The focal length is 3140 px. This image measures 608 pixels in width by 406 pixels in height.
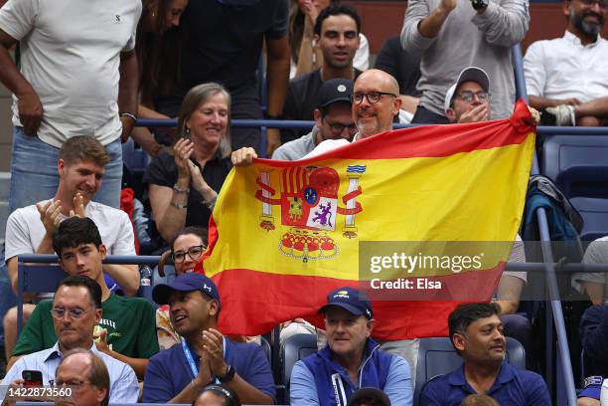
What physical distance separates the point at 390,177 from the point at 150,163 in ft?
12.9

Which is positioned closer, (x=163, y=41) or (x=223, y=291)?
(x=223, y=291)

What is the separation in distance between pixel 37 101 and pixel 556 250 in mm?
3558

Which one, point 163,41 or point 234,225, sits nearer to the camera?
point 234,225

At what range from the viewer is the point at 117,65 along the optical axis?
70.0 ft

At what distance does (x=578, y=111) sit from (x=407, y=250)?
6.20 meters

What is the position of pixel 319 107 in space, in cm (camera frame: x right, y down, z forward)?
(10, -64, 2134)

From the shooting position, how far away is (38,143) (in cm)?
2077

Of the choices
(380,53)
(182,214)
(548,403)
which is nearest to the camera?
(548,403)

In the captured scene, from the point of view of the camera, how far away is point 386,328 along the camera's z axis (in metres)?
17.7

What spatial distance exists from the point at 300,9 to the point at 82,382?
1083 cm

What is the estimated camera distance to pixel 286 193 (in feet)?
59.6

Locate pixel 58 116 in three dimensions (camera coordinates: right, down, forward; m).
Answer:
(-1.63, -0.57, 20.86)

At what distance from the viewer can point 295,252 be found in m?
18.0

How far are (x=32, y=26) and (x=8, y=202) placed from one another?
92.3 inches

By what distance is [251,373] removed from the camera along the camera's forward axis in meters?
17.0

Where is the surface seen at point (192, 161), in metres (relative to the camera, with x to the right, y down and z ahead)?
(-0.75, -0.28, 21.08)

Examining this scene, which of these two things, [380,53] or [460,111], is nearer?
[460,111]

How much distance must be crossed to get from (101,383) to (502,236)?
309 cm

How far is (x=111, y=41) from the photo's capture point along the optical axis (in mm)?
21172

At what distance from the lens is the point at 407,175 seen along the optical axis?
1816 centimetres

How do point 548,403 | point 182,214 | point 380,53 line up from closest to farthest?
point 548,403 < point 182,214 < point 380,53

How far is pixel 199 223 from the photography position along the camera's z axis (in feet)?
67.8
